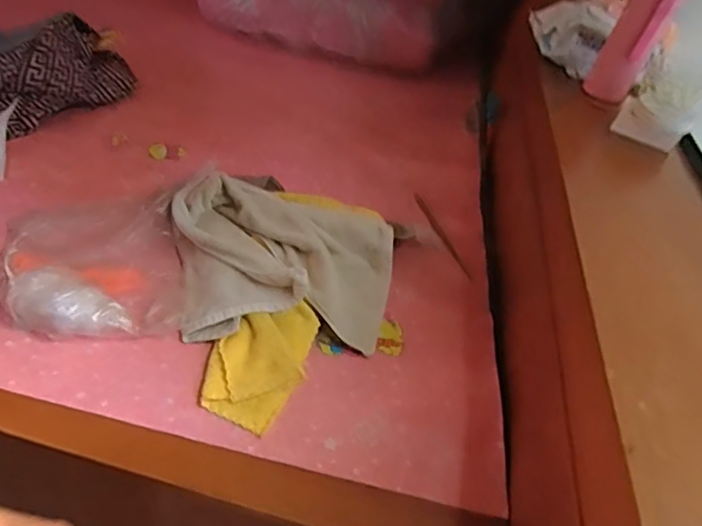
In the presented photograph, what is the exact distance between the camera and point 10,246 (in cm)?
77.1

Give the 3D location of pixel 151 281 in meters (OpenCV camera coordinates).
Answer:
(-0.287, 0.026, 0.776)

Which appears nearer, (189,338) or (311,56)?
(189,338)

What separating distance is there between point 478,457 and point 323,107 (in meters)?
0.86

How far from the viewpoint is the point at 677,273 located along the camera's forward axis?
2.288ft

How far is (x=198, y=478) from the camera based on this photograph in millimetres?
646

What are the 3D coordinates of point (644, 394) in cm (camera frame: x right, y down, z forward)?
(26.4, 12.0, 55.2)

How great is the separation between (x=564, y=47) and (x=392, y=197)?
1.273 ft

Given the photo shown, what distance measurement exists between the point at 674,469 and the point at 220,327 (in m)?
0.51

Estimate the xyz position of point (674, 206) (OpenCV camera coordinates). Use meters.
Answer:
(0.427, -0.075, 0.817)

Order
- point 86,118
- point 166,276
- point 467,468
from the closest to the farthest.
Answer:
point 467,468 < point 166,276 < point 86,118

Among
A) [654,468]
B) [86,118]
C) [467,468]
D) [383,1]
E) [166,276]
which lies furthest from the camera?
[383,1]

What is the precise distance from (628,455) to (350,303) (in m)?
0.42

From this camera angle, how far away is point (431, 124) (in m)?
1.29

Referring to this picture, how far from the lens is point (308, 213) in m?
0.90

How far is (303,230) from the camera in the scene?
0.85 m

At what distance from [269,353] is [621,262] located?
43.1 centimetres

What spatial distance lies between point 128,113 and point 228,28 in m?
0.45

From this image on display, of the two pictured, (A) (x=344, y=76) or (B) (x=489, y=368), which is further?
(A) (x=344, y=76)

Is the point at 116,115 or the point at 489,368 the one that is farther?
the point at 116,115

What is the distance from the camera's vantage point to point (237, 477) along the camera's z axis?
65.4cm

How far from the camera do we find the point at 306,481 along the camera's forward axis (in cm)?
66.3

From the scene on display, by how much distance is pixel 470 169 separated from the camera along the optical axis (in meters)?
1.19
